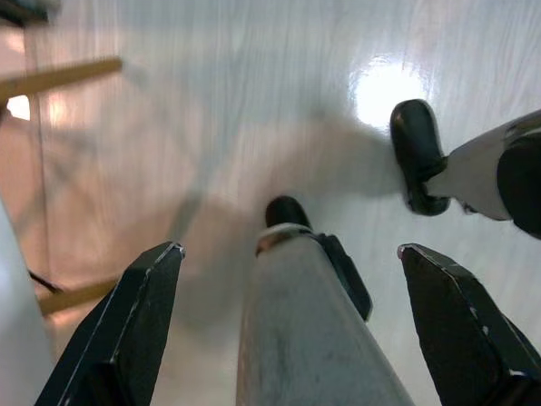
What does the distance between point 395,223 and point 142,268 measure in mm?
583

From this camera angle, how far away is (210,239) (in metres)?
0.649

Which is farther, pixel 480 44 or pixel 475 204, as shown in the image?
pixel 480 44

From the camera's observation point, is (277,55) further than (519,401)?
Yes

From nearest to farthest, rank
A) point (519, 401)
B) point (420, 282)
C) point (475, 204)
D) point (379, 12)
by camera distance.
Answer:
1. point (519, 401)
2. point (420, 282)
3. point (475, 204)
4. point (379, 12)

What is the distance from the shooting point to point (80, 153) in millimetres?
630

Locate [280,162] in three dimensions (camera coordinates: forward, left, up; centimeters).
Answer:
(61.6, -1.7, 6.7)

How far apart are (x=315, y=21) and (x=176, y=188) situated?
35.0 cm

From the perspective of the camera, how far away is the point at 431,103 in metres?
0.588

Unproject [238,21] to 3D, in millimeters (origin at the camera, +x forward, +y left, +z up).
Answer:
(583, 51, 286)

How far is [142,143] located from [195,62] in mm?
161

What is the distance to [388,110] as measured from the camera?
0.592 m

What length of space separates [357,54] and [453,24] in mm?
152

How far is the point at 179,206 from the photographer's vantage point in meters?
0.640

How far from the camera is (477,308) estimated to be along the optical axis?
0.075 m

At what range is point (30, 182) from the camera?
2.109 ft

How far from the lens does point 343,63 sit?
58.4 centimetres

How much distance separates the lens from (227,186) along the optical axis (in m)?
0.625

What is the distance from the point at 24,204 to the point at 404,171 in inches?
25.79

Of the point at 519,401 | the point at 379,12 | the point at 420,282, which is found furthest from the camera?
the point at 379,12

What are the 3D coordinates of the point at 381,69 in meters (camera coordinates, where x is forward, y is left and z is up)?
(0.583, -0.175, 0.210)

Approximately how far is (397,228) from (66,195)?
0.573m
